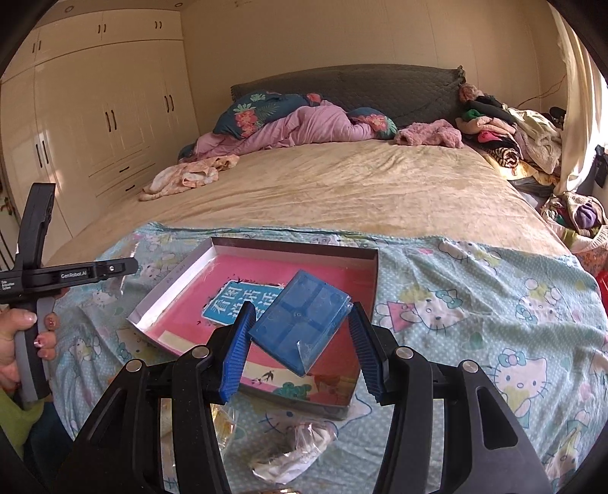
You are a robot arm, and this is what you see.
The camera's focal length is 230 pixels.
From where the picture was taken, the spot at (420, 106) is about 55 in away.
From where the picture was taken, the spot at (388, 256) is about 14 in away.
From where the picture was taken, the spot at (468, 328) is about 8 in away.
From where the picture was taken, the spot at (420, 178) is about 26 in away.
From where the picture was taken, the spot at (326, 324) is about 4 in away.
